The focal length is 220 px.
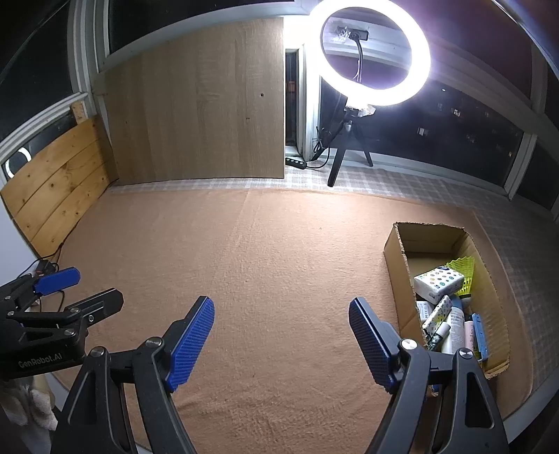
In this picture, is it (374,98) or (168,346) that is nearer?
(168,346)

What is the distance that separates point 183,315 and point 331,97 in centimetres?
57.0

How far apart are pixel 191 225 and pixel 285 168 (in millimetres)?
288

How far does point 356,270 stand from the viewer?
1.050ft

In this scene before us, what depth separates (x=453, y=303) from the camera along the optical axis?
225mm

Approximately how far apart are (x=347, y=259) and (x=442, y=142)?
560 millimetres

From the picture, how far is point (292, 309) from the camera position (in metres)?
0.282

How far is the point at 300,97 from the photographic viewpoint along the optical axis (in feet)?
1.476

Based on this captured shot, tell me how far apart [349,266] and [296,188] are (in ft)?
0.761

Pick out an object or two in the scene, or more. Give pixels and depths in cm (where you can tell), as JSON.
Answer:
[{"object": "tall wooden board", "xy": [199, 105], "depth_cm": 41.1}, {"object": "ring light", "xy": [370, 56]}, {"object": "plank panel", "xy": [59, 189]}, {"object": "cardboard box", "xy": [397, 265], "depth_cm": 27.9}]

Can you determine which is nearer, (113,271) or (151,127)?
(113,271)

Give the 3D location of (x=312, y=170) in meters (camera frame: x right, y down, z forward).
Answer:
(0.084, -0.188, 0.536)

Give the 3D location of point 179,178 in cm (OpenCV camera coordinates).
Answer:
(-28.2, -17.8, 53.5)

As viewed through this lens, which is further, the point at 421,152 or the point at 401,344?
the point at 421,152

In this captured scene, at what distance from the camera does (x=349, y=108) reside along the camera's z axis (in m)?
0.405

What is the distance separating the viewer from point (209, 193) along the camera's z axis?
0.476 m

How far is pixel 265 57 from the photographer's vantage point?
0.335 m

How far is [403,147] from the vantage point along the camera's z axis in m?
0.538
